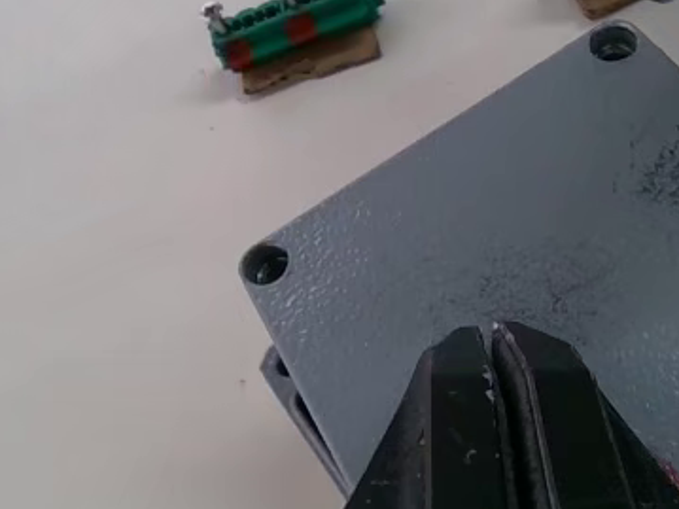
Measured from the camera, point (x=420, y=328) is 112 millimeters away.
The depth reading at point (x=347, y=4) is 201 millimeters.
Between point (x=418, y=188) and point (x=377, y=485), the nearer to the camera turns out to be point (x=377, y=485).
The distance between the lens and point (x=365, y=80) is 207 millimeters.
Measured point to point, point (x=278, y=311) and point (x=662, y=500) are 72 millimeters apart.
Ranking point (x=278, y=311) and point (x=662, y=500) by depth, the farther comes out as point (x=278, y=311).
